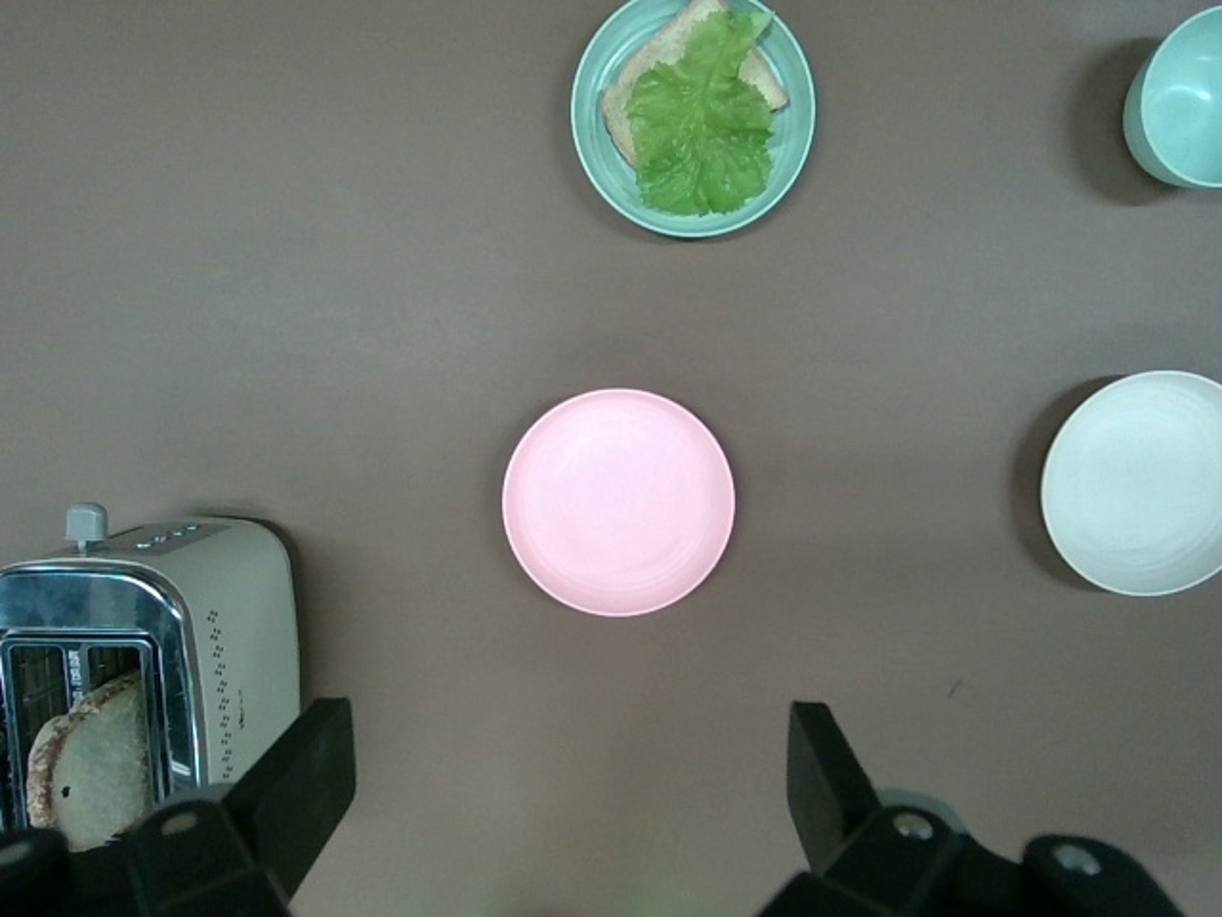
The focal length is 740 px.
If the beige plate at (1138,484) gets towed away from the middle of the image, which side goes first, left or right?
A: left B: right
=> B
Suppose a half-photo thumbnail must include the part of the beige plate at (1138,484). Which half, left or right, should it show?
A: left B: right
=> B
